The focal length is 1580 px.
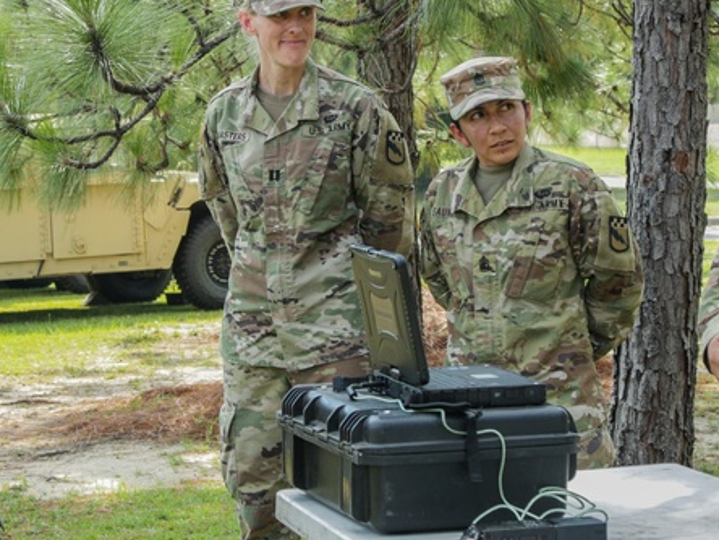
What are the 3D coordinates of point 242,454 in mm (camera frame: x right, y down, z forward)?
(-313, 493, 4191)

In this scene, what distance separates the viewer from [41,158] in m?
6.05

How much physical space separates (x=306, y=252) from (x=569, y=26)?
233 centimetres

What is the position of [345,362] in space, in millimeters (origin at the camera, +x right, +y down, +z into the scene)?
(-37, 241, 4125)

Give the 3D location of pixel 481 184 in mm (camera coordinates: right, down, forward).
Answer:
(321, -226, 4182)

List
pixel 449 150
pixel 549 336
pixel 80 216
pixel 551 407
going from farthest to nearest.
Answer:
1. pixel 80 216
2. pixel 449 150
3. pixel 549 336
4. pixel 551 407

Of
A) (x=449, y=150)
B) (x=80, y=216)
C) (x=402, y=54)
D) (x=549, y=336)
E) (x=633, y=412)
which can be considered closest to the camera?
(x=549, y=336)

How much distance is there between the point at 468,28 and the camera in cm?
564

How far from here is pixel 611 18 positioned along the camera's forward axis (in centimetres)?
701

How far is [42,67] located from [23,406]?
4.21 m

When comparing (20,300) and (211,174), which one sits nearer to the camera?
(211,174)

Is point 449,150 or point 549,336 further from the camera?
point 449,150

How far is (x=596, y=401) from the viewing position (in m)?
4.09

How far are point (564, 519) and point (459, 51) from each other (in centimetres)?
388

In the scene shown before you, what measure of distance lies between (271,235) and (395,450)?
1.66 metres

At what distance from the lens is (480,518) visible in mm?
2653

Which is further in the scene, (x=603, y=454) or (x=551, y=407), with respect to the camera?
(x=603, y=454)

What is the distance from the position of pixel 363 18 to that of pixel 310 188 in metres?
1.51

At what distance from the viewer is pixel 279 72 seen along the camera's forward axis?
4250mm

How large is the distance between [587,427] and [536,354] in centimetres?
22

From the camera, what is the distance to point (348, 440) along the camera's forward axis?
107 inches

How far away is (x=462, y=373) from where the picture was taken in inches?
114

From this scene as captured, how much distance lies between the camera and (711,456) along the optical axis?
24.1 ft
